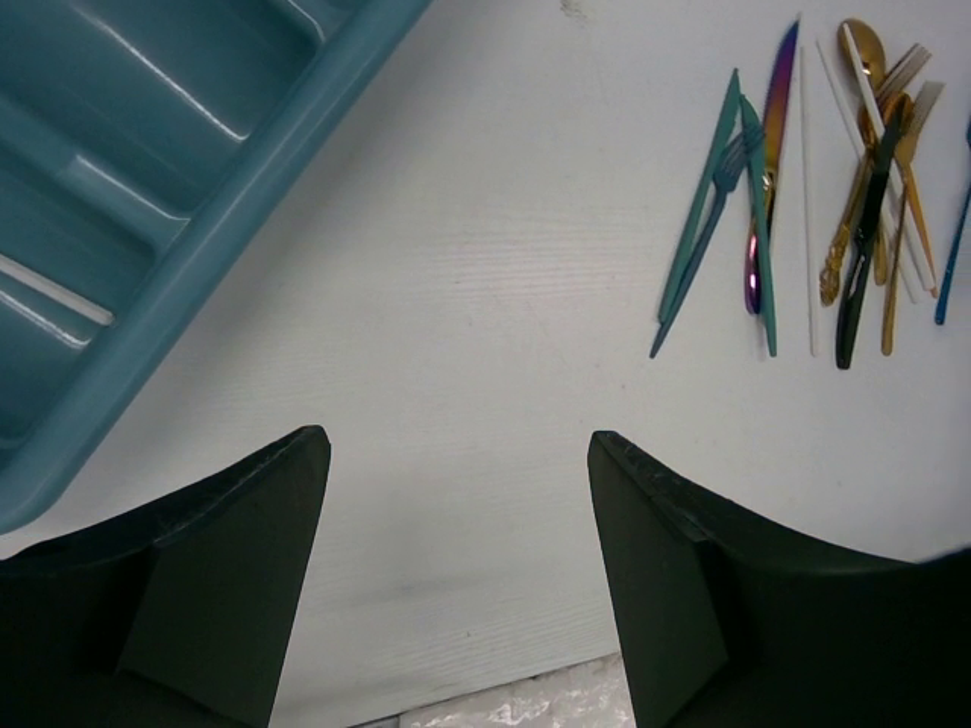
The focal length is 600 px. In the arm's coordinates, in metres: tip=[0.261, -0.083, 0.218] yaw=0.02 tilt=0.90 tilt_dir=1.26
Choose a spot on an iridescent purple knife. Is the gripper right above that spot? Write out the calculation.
Iridescent purple knife: at (777, 102)
Where the gripper would land: (337, 386)
Error right in the picture ≈ 0.313 m
Error up in the picture ≈ 0.200 m
Picture right, in the arm's axes = (cos(yaw), sin(yaw)) = (cos(0.02), sin(0.02)) = (1.000, 0.020)
Picture up, in the arm's axes = (-sin(yaw), cos(yaw)) = (-0.020, 1.000)
Move = error right × picture right + error up × picture up = 0.313 × (1.000, 0.020) + 0.200 × (-0.020, 1.000) = (0.309, 0.206) m
Target = tip + move = (0.261, -0.083) + (0.309, 0.206) = (0.570, 0.123) m
Distance to move = √(0.309² + 0.206²) = 0.371 m
Lined up (within 0.02 m)? 0.371 ≥ 0.02, so no
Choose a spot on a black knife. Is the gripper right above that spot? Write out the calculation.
Black knife: at (854, 288)
Where the gripper would land: (337, 386)
Error right in the picture ≈ 0.402 m
Error up in the picture ≈ 0.069 m
Picture right, in the arm's axes = (cos(yaw), sin(yaw)) = (cos(0.02), sin(0.02)) = (1.000, 0.020)
Picture up, in the arm's axes = (-sin(yaw), cos(yaw)) = (-0.020, 1.000)
Move = error right × picture right + error up × picture up = 0.402 × (1.000, 0.020) + 0.069 × (-0.020, 1.000) = (0.401, 0.077) m
Target = tip + move = (0.261, -0.083) + (0.401, 0.077) = (0.662, -0.006) m
Distance to move = √(0.401² + 0.077²) = 0.408 m
Lined up (within 0.02 m)? 0.408 ≥ 0.02, so no
